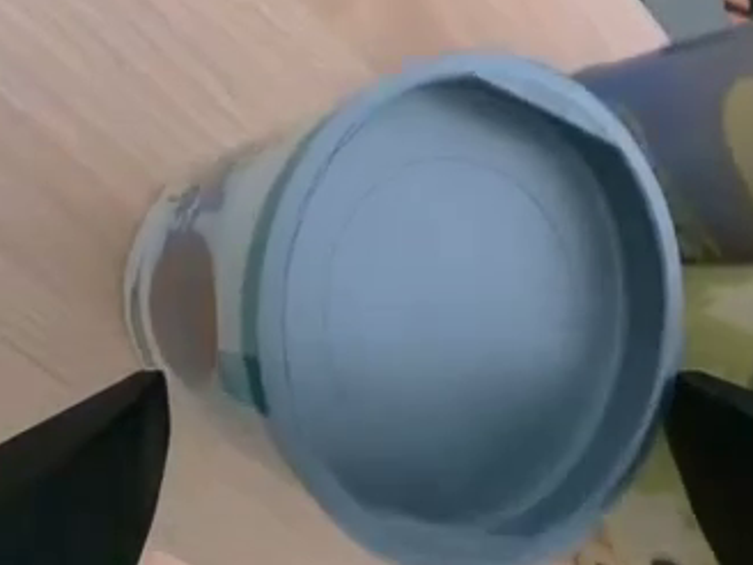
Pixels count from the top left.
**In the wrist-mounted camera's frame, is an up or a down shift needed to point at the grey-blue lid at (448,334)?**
up

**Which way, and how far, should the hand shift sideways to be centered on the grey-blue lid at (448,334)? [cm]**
0.1 cm to the right

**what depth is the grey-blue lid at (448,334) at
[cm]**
9.7 cm

